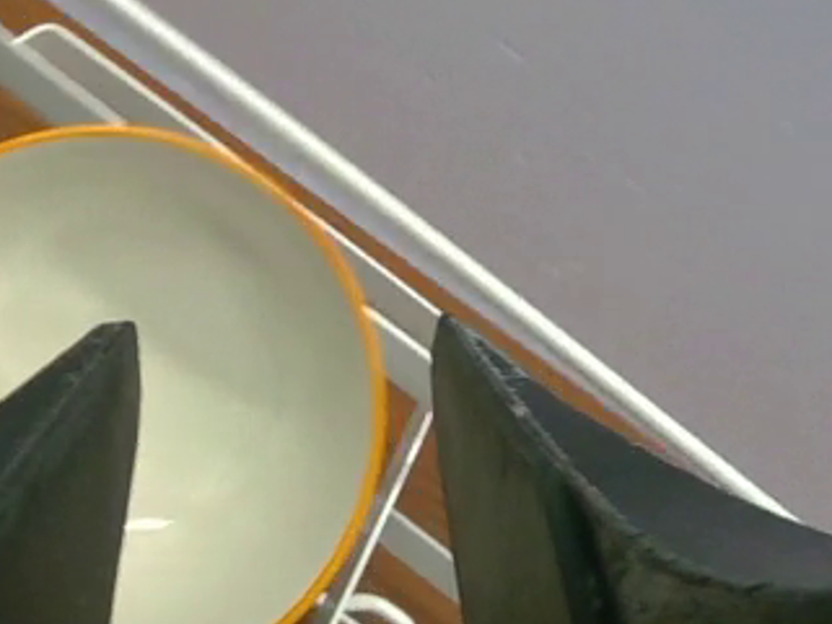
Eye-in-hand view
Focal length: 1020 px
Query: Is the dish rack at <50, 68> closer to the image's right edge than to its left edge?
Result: No
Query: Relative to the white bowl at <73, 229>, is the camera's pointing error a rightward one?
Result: Yes
